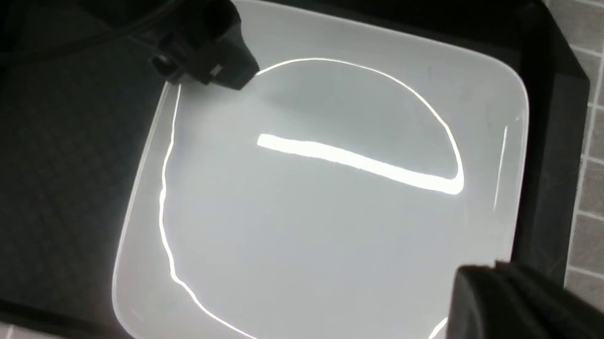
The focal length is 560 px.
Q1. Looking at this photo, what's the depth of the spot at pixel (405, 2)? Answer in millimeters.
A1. From the lens, the spot at pixel (405, 2) is about 409 millimeters away.

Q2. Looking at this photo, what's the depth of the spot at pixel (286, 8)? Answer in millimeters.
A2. From the lens, the spot at pixel (286, 8) is about 380 millimeters away.

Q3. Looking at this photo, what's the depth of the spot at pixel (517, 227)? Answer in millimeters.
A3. From the lens, the spot at pixel (517, 227) is about 371 millimeters away.

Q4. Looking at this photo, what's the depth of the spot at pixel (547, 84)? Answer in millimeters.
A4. From the lens, the spot at pixel (547, 84) is about 381 millimeters away.

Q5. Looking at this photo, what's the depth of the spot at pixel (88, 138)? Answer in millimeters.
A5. From the lens, the spot at pixel (88, 138) is about 374 millimeters away.

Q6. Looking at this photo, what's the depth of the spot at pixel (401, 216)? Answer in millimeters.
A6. From the lens, the spot at pixel (401, 216) is about 376 millimeters away.

